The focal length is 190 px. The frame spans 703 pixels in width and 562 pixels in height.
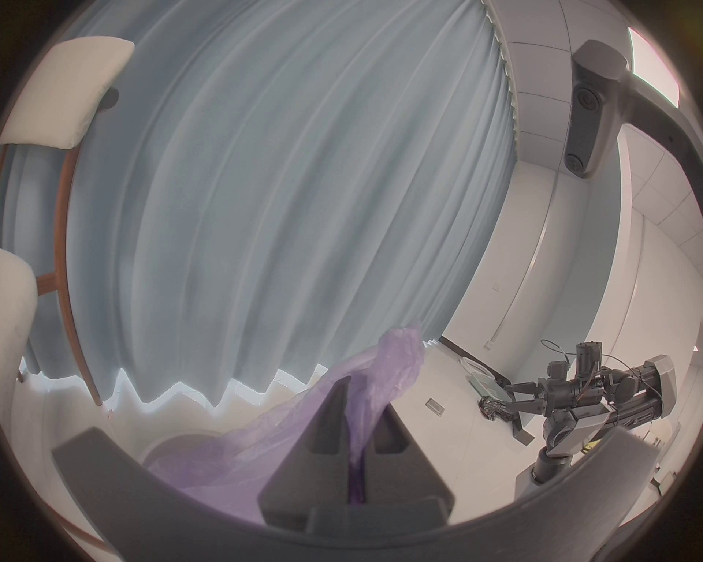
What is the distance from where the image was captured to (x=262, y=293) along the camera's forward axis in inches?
20.05

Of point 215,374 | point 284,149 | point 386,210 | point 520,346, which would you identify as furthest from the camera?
point 520,346

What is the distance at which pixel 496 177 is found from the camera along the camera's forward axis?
1306 millimetres

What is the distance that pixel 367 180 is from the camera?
0.570m

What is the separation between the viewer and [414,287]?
107.3cm

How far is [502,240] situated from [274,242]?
2528 millimetres

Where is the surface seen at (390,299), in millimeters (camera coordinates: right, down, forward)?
(198, 88, 948)

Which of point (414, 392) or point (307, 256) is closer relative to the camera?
point (307, 256)

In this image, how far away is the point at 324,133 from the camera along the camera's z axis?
415 mm

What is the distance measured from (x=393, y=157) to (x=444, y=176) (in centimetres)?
35.7

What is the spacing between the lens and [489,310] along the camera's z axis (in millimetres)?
1957

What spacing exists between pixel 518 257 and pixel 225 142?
2.701m

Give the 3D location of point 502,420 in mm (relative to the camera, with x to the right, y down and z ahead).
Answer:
(1161, 1067, 998)

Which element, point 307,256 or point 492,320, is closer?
point 307,256

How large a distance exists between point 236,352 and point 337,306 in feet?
1.238

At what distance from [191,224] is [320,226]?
30.4 centimetres

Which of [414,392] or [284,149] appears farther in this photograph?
[414,392]

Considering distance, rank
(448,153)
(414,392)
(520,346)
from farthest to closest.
(520,346), (414,392), (448,153)

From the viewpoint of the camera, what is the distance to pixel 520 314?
1.732m

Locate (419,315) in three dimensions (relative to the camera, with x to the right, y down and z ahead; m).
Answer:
(0.503, 0.255, 1.354)

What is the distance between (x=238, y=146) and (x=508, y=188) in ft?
9.224

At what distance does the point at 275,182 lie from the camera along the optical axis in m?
0.325

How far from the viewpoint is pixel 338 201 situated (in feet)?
1.512
